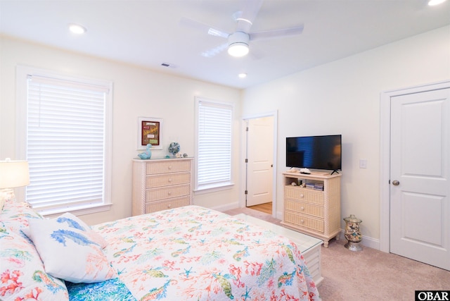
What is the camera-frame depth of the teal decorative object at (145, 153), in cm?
359.4
